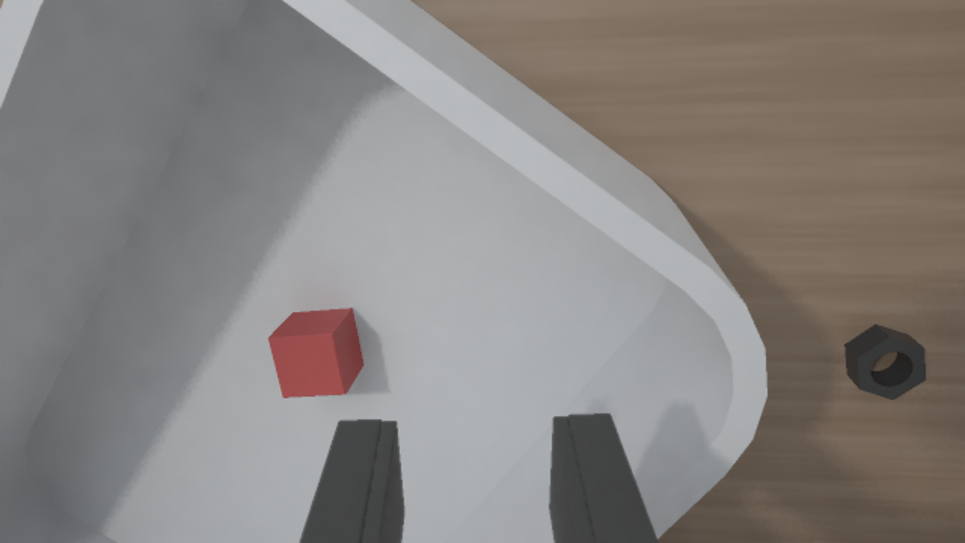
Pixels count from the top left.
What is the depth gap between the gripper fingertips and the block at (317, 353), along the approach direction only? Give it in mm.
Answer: 85 mm
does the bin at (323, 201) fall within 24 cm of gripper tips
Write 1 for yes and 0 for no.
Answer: 1
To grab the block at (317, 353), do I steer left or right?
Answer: left
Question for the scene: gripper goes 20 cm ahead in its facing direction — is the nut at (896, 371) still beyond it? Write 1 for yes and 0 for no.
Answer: 0
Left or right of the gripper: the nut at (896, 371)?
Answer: right
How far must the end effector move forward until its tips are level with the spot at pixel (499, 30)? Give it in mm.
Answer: 116 mm
